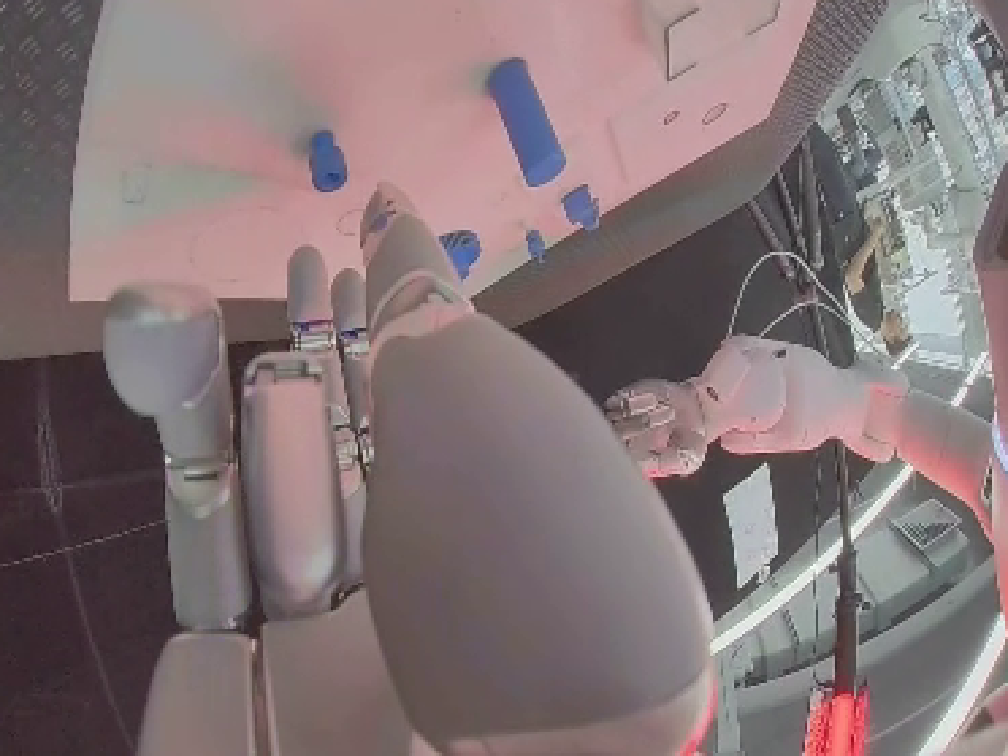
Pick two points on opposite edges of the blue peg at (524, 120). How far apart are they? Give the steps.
True span ≈ 4.1 cm
Opposite edges: (501, 64), (549, 179)
Apparent span = √((549 - 501)² + (179 - 64)²) = 125 px
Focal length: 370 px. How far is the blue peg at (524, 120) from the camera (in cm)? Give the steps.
Depth = focal length · true span / apparent span = 370 · 4.1 / 125 = 12.1 cm
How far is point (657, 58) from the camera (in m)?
0.132
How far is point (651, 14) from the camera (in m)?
0.111
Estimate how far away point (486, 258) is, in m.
0.338
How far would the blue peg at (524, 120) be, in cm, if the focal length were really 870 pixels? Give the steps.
Depth = focal length · true span / apparent span = 870 · 4.1 / 125 = 28.5 cm
